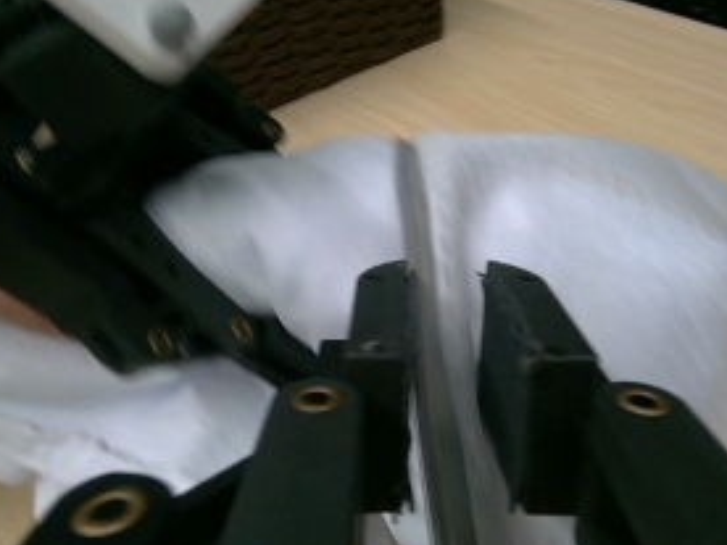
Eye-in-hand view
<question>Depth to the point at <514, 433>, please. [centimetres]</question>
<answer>7.8 centimetres</answer>
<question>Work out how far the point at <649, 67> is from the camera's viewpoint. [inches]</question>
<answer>14.5 inches</answer>
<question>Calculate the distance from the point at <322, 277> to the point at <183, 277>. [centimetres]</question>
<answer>3.8 centimetres</answer>
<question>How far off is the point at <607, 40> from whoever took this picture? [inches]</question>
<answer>15.7 inches</answer>
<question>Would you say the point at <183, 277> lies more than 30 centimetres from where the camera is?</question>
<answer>no</answer>
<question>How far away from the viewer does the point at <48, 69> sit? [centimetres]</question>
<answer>10.4 centimetres</answer>
